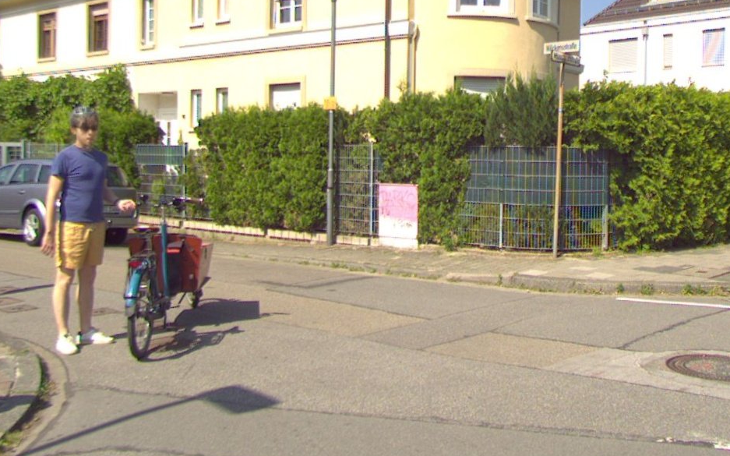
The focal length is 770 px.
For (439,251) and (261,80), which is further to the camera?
(261,80)

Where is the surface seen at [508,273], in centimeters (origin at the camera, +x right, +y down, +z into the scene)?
(179, 54, 952)

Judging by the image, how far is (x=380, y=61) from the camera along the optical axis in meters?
18.8

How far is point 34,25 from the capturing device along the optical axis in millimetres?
29705

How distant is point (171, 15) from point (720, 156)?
17.8m

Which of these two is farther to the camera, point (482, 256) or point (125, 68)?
point (125, 68)

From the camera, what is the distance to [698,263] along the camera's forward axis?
32.2ft

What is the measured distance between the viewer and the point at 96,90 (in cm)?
2573

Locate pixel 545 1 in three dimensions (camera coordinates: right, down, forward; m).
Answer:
(4.66, -5.59, 19.22)

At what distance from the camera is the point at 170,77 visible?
24386 mm

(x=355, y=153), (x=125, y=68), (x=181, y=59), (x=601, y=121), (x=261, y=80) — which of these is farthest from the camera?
(x=125, y=68)

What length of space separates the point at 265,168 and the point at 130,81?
1361cm

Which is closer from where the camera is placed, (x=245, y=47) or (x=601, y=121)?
(x=601, y=121)

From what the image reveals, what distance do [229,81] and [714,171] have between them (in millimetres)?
14675

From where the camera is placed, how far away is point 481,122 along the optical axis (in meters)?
11.2

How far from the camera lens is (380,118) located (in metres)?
12.3

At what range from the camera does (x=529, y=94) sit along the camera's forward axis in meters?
10.7

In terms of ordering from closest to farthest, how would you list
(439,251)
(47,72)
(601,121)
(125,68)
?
(601,121) → (439,251) → (125,68) → (47,72)

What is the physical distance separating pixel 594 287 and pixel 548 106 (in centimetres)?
289

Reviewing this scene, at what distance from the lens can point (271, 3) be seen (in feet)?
70.0

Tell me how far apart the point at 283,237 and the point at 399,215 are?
272 centimetres

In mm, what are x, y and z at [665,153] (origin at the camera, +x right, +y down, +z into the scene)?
(4395, -1029, 10935)

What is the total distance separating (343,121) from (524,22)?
22.5 ft
